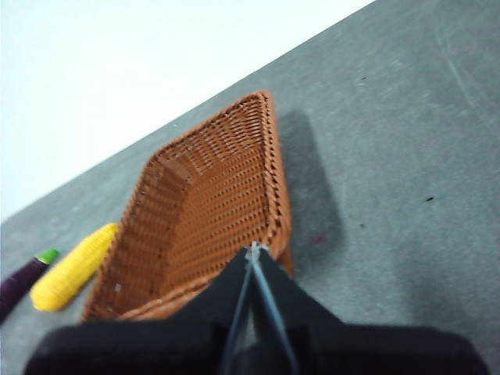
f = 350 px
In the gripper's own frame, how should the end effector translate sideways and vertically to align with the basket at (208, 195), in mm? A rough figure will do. Left: 58 mm, down: 93 mm
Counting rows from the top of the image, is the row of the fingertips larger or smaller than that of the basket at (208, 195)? Larger
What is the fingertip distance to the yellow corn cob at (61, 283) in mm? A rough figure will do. 404 mm
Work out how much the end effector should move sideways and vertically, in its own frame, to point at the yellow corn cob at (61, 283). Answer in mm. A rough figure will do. Left: 240 mm, down: 196 mm
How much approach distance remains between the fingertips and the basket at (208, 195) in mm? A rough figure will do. 290 mm
